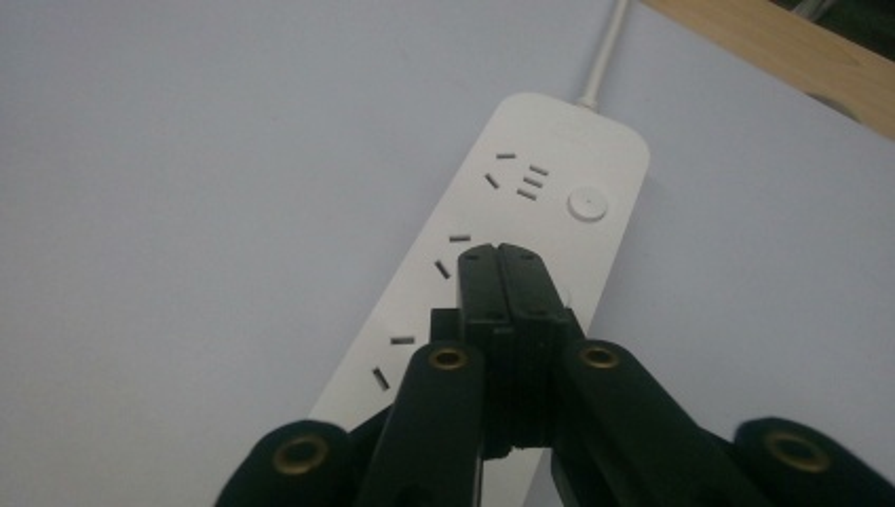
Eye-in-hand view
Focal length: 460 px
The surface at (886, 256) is 0 mm above the work surface.
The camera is 175 mm above the work surface.
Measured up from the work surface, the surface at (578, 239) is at 31 mm.
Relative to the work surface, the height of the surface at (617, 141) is 32 mm.
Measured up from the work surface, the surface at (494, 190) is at 32 mm.
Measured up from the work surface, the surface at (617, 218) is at 31 mm.
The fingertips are 72 mm off the work surface.
